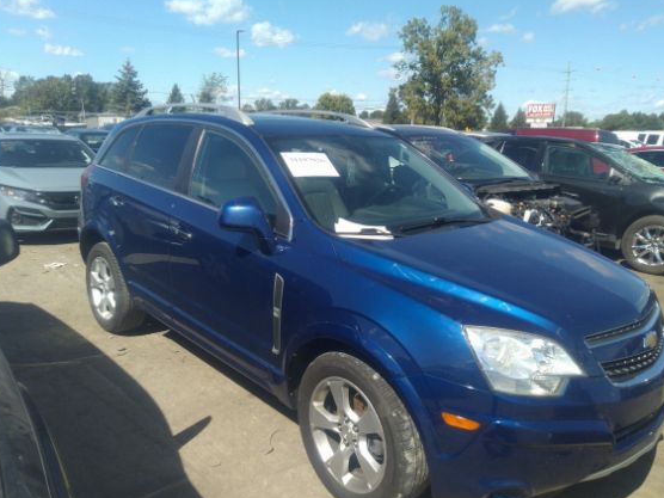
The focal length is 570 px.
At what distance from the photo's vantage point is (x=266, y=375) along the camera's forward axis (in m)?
3.20

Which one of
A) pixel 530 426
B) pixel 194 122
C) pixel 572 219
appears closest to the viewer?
pixel 530 426

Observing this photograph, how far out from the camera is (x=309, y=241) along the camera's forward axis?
9.59 ft

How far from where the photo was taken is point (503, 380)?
7.31 ft

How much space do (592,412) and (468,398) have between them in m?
0.52

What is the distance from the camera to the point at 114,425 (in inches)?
139

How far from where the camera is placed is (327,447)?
2.90 meters

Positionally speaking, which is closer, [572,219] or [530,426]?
[530,426]

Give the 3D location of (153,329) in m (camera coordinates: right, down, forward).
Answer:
(-1.57, 0.71, 5.07)

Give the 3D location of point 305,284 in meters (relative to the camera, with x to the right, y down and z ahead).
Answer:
(-0.13, 0.18, 2.85)

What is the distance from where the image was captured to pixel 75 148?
33.2 feet

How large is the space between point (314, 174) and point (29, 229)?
21.4ft

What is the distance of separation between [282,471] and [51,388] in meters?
1.89

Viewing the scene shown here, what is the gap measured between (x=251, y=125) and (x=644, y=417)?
8.78 ft

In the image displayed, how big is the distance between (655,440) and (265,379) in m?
1.97

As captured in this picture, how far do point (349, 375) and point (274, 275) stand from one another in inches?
28.6

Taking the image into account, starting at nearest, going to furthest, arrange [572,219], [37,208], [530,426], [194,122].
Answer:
[530,426] < [194,122] < [572,219] < [37,208]

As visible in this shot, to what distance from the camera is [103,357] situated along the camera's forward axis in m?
4.49

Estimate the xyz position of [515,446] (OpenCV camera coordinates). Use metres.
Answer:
(0.71, 0.77, 2.20)

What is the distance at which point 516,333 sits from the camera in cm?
230

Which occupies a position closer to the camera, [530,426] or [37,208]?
[530,426]

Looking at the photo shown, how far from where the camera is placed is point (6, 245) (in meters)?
2.23

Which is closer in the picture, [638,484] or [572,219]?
[638,484]
